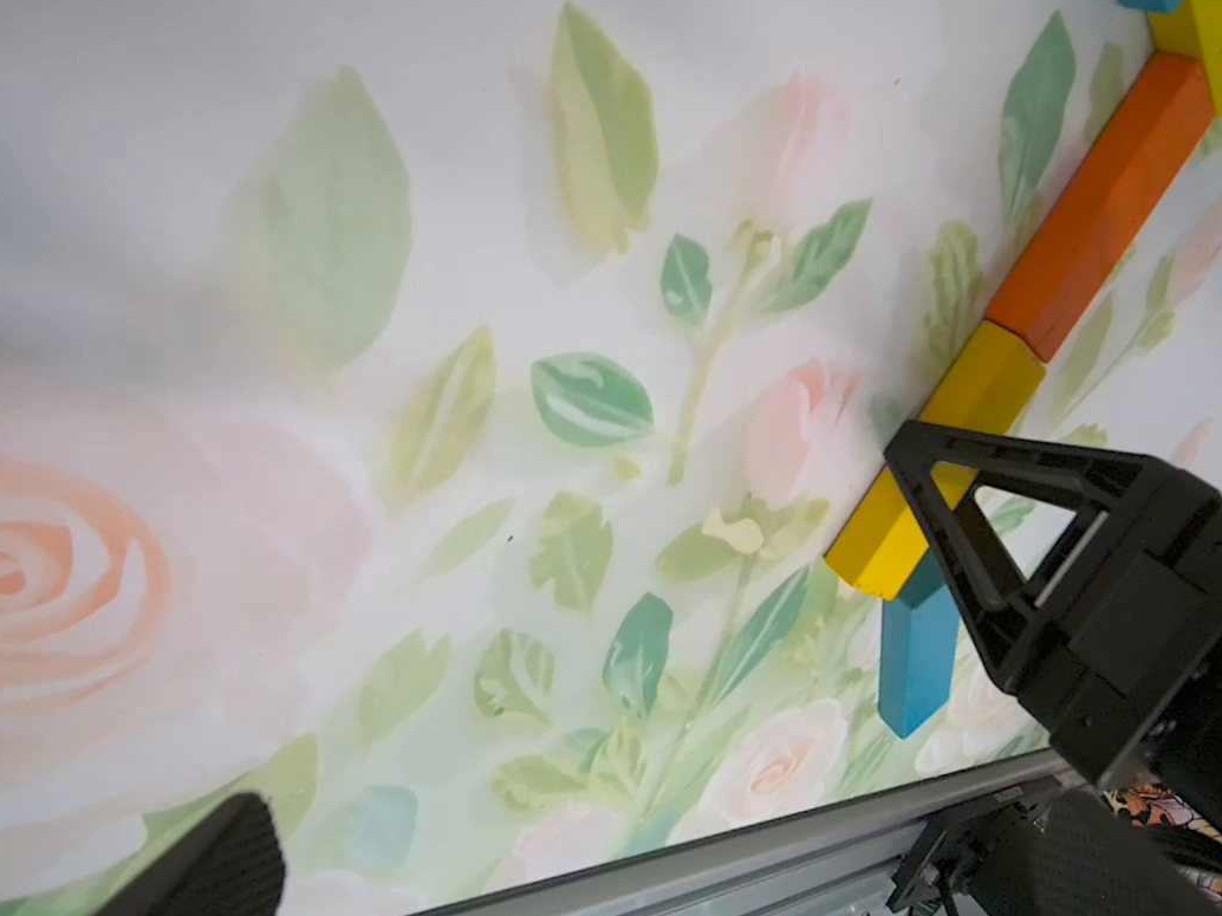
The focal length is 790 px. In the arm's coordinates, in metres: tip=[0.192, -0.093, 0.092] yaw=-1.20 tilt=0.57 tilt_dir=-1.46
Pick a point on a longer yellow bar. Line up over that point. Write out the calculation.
Longer yellow bar: at (889, 540)
Where the gripper would land: (439, 442)
Gap right in the image ≈ 0.125 m
Gap up in the image ≈ -0.080 m
Image right, in the arm's axes = (cos(yaw), sin(yaw)) = (cos(-1.20), sin(-1.20)) = (0.362, -0.932)
Image up, in the arm's axes = (-sin(yaw), cos(yaw)) = (0.932, 0.362)
Move = gap right * image right + gap up * image up = 0.125 * (0.362, -0.932) + (-0.080) * (0.932, 0.362) = (-0.029, -0.145) m
Goal = tip + move = (0.192, -0.093) + (-0.029, -0.145) = (0.163, -0.238) m
Distance to move = sqrt((-0.029)^2 + (-0.145)^2) = 0.148 m
Lined up before moving (within 0.02 m)? 0.148 >= 0.02, so no
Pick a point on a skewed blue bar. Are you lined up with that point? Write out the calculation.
Skewed blue bar: at (914, 655)
Where the gripper would land: (439, 442)
Gap right in the image ≈ 0.153 m
Gap up in the image ≈ -0.151 m
Image right, in the arm's axes = (cos(yaw), sin(yaw)) = (cos(-1.20), sin(-1.20)) = (0.362, -0.932)
Image up, in the arm's axes = (-sin(yaw), cos(yaw)) = (0.932, 0.362)
Move = gap right * image right + gap up * image up = 0.153 * (0.362, -0.932) + (-0.151) * (0.932, 0.362) = (-0.085, -0.197) m
Goal = tip + move = (0.192, -0.093) + (-0.085, -0.197) = (0.107, -0.290) m
Distance to move = sqrt((-0.085)^2 + (-0.197)^2) = 0.215 m
Lined up (within 0.02 m)? 0.215 >= 0.02, so no
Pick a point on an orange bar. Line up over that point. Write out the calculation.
Orange bar: at (1102, 207)
Where the gripper would land: (439, 442)
Gap right in the image ≈ 0.195 m
Gap up in the image ≈ 0.006 m
Image right, in the arm's axes = (cos(yaw), sin(yaw)) = (cos(-1.20), sin(-1.20)) = (0.362, -0.932)
Image up, in the arm's axes = (-sin(yaw), cos(yaw)) = (0.932, 0.362)
Move = gap right * image right + gap up * image up = 0.195 * (0.362, -0.932) + 0.006 * (0.932, 0.362) = (0.076, -0.180) m
Goal = tip + move = (0.192, -0.093) + (0.076, -0.180) = (0.268, -0.273) m
Distance to move = sqrt(0.076^2 + (-0.180)^2) = 0.195 m
Lined up before moving (within 0.02 m)? 0.195 >= 0.02, so no
